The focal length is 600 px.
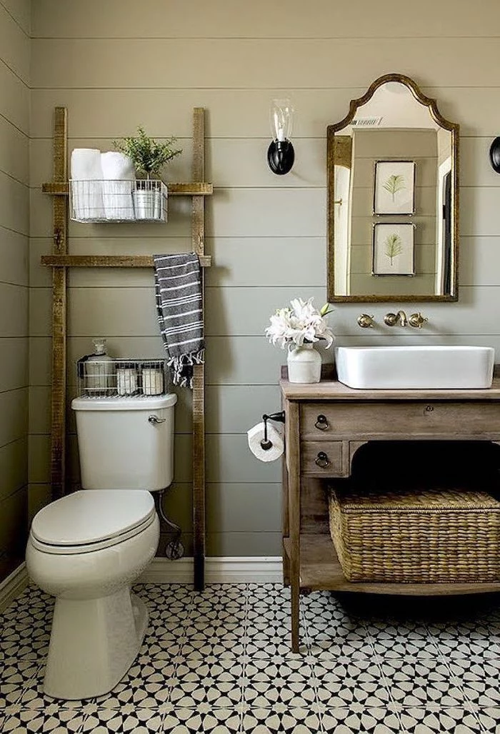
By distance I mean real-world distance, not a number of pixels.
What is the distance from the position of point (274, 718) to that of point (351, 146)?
80.6 inches

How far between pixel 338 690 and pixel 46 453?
4.85ft

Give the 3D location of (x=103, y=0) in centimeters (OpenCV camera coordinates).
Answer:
(-60, -150, 247)

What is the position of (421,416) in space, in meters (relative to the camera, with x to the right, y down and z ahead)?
(0.56, 0.16, 1.98)

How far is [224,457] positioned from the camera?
101 inches

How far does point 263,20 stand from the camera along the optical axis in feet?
8.09

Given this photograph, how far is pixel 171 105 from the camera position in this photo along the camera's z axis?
2.49m

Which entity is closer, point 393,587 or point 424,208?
point 393,587

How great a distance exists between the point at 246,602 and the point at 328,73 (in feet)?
7.06

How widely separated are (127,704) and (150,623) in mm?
462

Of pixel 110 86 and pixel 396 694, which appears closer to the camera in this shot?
pixel 396 694

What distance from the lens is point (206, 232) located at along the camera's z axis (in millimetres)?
2500

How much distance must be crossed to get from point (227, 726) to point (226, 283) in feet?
5.20

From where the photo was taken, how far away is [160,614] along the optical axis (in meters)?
2.28

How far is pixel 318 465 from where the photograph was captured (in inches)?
78.7

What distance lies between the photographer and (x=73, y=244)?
251cm

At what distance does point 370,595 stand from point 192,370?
1.16m

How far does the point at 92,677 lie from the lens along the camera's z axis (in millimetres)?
1792

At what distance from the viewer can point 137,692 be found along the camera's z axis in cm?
180

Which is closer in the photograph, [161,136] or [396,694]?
[396,694]

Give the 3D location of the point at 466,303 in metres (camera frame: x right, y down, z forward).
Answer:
(0.89, -0.26, 2.49)
